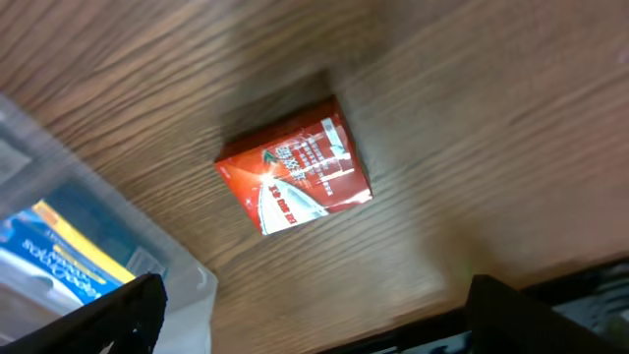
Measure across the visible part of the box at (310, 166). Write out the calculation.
True size: about 8.7 cm
Edges: (237, 198), (355, 147)
Apparent size = sqrt((355 - 237)^2 + (198 - 147)^2) = 129 px
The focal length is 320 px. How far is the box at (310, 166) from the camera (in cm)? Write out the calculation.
Depth = focal length * true size / apparent size = 320 * 8.7 / 129 = 21.6 cm
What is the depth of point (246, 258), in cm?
29.5
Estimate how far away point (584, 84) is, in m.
0.209
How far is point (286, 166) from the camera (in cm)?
20.6
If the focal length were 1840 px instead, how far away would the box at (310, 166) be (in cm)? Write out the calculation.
Depth = focal length * true size / apparent size = 1840 * 8.7 / 129 = 124.1 cm
